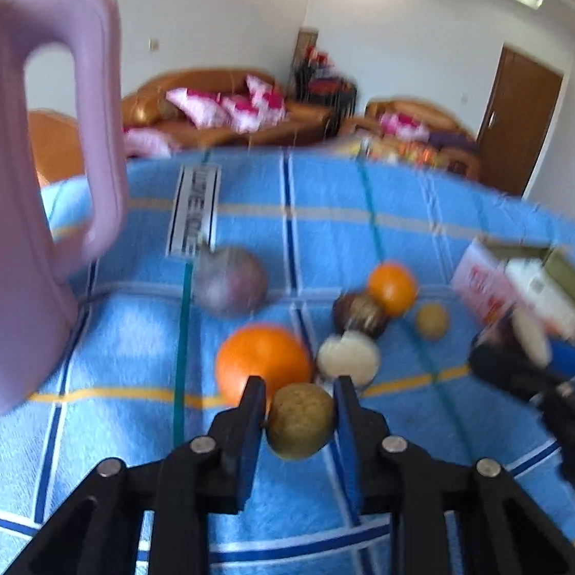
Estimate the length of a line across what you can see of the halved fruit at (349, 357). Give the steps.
Actual size ~ 3.3 cm
Endpoints: (318, 349), (379, 365)
Apparent size = sqrt((379 - 318)**2 + (365 - 349)**2) = 63 px
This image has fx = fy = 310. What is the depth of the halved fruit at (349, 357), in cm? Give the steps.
Depth = focal length * actual size / apparent size = 310 * 3.3 / 63 = 16.2 cm
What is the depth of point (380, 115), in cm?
306.3
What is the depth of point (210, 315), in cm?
18.8
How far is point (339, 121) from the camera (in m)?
3.12
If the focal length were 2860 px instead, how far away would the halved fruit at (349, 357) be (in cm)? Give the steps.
Depth = focal length * actual size / apparent size = 2860 * 3.3 / 63 = 149.8 cm
